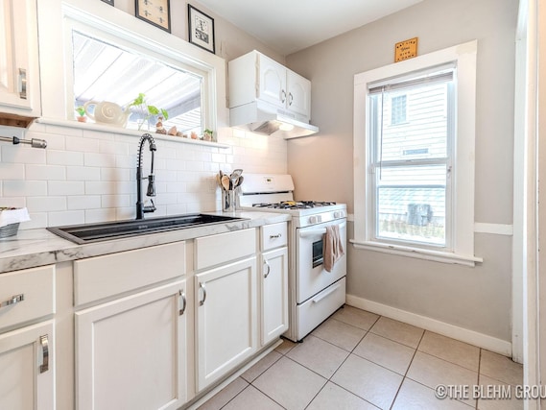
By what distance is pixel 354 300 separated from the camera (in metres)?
2.47

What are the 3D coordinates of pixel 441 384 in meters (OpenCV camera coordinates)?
(0.96, 1.03, 1.54)

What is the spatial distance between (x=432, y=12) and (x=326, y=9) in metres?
0.78

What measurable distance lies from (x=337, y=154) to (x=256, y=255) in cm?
140

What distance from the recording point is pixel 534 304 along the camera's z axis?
3.39 ft

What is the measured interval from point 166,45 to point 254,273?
1665 millimetres

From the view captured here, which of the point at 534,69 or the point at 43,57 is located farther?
the point at 43,57

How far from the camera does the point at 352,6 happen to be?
6.83 ft

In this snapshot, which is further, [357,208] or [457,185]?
[357,208]

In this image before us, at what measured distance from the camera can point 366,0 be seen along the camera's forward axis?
6.66 ft

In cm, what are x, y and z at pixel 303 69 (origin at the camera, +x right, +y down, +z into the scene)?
(31, -141, 272)

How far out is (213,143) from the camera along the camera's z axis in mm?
2046

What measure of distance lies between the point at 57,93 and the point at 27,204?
0.60 m

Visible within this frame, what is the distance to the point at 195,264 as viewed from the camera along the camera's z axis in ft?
4.08

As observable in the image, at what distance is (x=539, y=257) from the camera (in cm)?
102

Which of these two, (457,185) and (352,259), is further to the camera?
(352,259)

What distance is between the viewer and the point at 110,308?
949 mm

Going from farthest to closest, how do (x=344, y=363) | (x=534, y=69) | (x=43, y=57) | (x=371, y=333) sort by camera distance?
(x=371, y=333) → (x=344, y=363) → (x=43, y=57) → (x=534, y=69)

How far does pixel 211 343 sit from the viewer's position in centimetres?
133

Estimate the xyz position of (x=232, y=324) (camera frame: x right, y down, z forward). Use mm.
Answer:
(-229, 665, 1442)

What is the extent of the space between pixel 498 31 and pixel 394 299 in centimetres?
205

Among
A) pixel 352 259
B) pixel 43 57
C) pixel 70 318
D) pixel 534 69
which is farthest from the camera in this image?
pixel 352 259

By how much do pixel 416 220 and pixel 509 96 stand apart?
0.99 m
